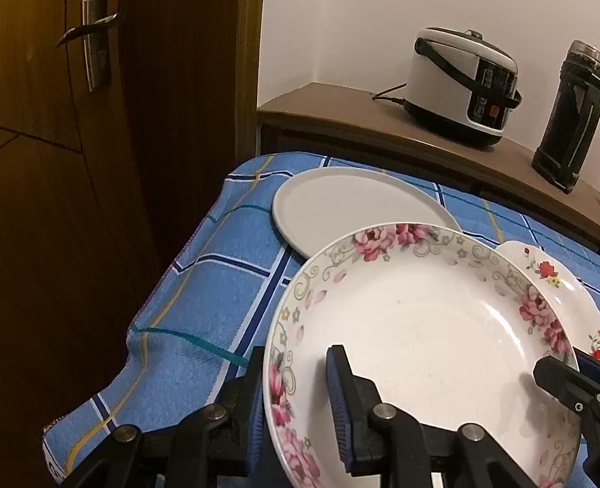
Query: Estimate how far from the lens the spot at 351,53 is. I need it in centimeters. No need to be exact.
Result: Approximately 67 cm.
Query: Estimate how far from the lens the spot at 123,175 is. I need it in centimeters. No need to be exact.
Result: Approximately 44 cm.
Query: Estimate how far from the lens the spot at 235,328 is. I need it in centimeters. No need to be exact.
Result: Approximately 18 cm.
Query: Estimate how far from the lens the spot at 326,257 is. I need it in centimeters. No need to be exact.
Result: Approximately 14 cm.
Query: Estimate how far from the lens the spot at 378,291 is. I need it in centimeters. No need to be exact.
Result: Approximately 16 cm.
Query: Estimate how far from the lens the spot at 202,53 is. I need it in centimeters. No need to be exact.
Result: Approximately 32 cm.
